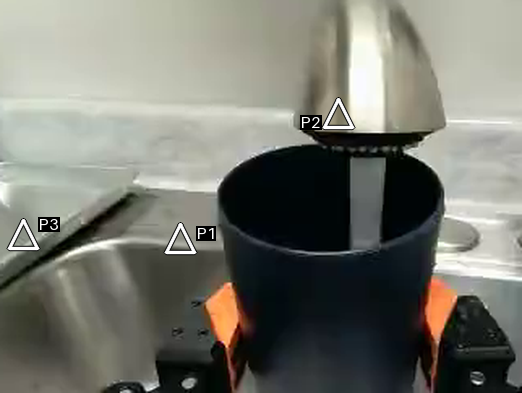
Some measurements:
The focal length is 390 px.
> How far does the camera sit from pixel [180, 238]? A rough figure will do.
Approx. 16 in.
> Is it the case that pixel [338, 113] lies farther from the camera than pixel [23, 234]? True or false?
False.
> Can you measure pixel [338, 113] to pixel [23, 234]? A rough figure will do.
Approx. 17 in.
